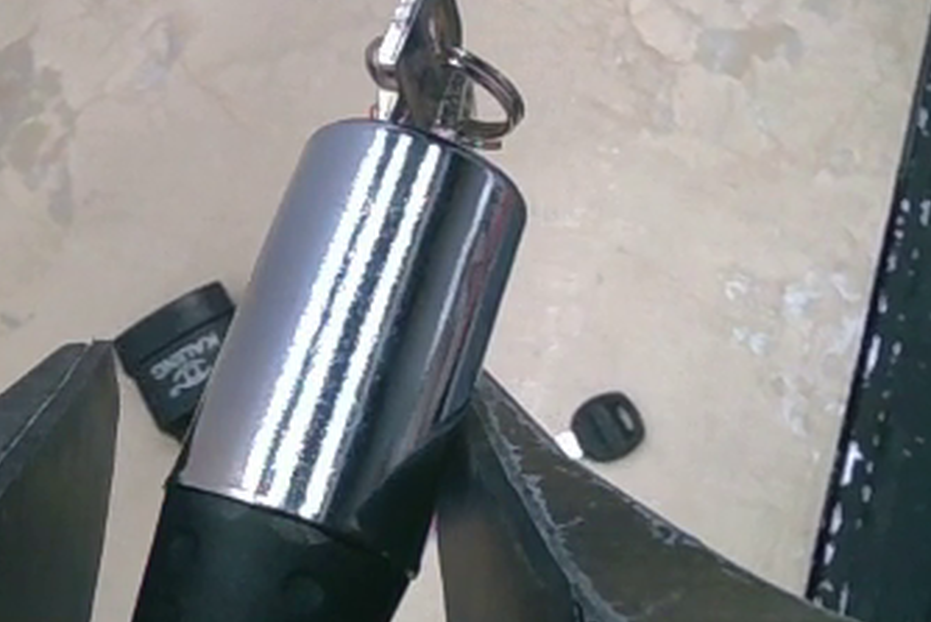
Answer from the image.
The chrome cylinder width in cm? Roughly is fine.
Maybe 2 centimetres.

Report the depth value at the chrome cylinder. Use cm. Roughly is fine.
Close to 11 centimetres.

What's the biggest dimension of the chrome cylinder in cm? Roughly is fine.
Somewhere around 4 centimetres.

